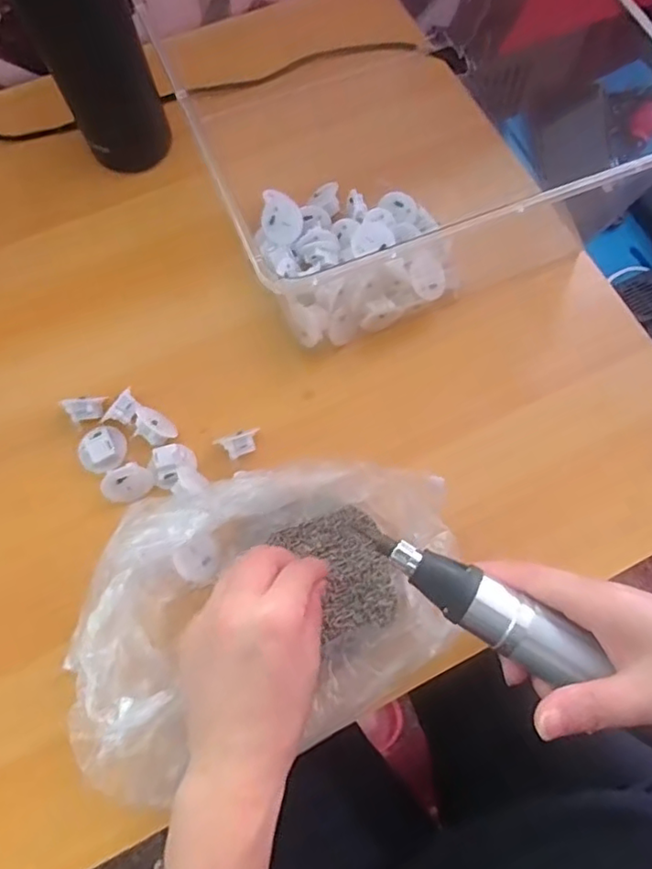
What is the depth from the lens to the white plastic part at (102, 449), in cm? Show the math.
Opposite edges: (77, 449), (127, 449)
Real size across the line of sight ≈ 3.5 cm
Apparent size = 127 - 77 = 50 px
Focal length ≈ 590 px
Depth = focal length * real size / apparent size = 590 * 3.5 / 50 = 41.3 cm
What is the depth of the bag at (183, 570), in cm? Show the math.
Opposite edges: (72, 634), (455, 634)
Real size across the line of sight ≈ 22.7 cm
Apparent size = 455 - 72 = 383 px
Depth = focal length * real size / apparent size = 590 * 22.7 / 383 = 35.0 cm
